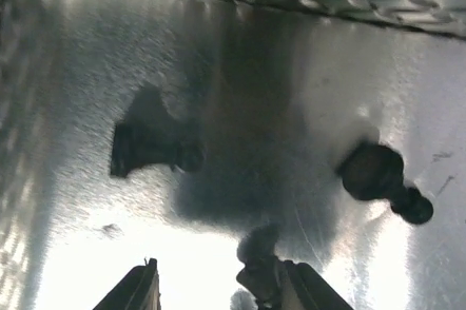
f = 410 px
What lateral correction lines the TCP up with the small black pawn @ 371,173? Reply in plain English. The left/right gap between the gripper fingers and the small black pawn @ 371,173 measures 4.0cm to the right.
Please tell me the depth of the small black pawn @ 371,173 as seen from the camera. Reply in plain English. Relative to the camera, the small black pawn @ 371,173 sits at a depth of 11.0cm.
